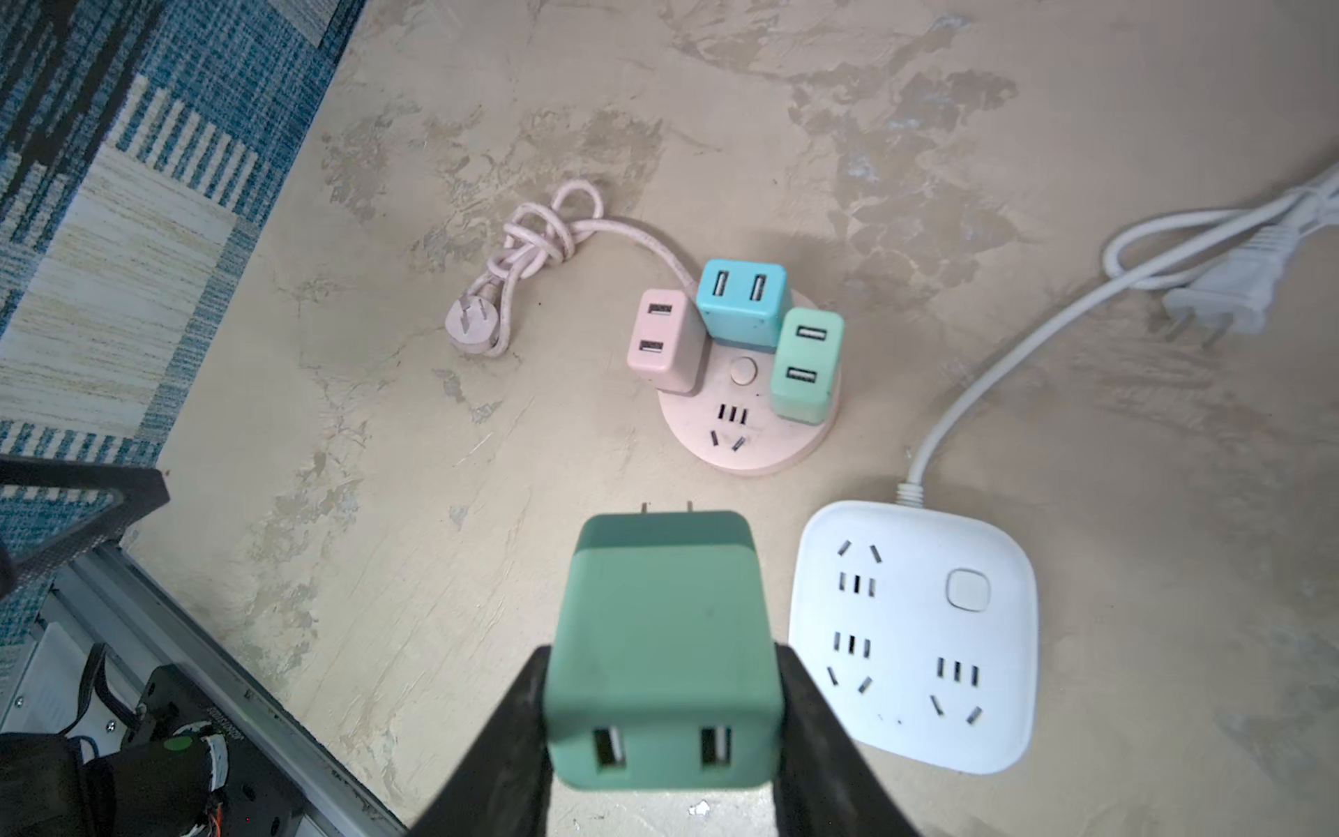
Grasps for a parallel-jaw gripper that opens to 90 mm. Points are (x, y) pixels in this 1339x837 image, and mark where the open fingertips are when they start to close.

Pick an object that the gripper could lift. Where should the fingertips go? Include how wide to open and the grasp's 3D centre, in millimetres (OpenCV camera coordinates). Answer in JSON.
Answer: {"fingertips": [[485, 242], [555, 301]], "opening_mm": 85, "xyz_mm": [-104, -97, 343]}

